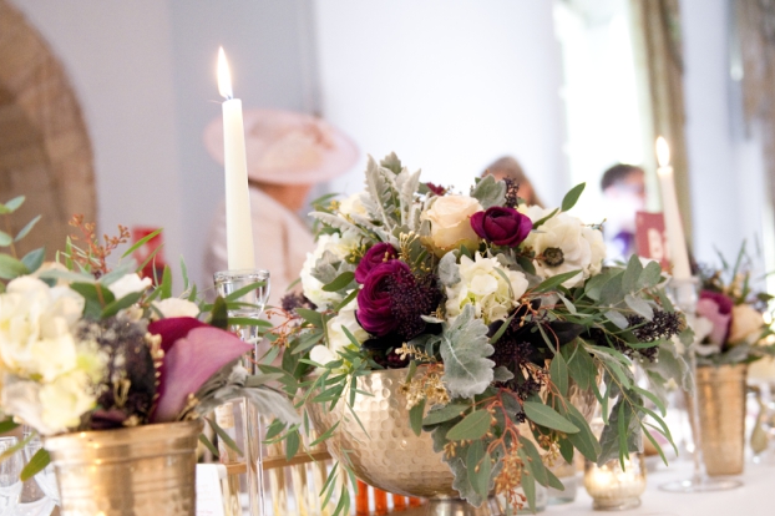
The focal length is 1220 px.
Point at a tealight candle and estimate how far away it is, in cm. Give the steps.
Position in the image: (616, 484)
Edges: (587, 490), (644, 477)
Size in the image = √((644 − 587)² + (490 − 477)²) = 58 px
Actual size ≈ 6.6 cm
Depth = focal length × actual size ÷ size in the image = 1220 × 6.6 ÷ 58 = 138.8 cm
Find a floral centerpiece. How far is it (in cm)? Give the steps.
Position in the image: (479, 327)
Edges: (307, 263), (680, 375)
Size in the image = √((680 − 307)² + (375 − 263)²) = 389 px
Actual size ≈ 34.1 cm
Depth = focal length × actual size ÷ size in the image = 1220 × 34.1 ÷ 389 = 106.9 cm
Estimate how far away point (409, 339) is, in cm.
106.4
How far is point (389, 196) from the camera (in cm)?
113.0
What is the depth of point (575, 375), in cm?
105.4
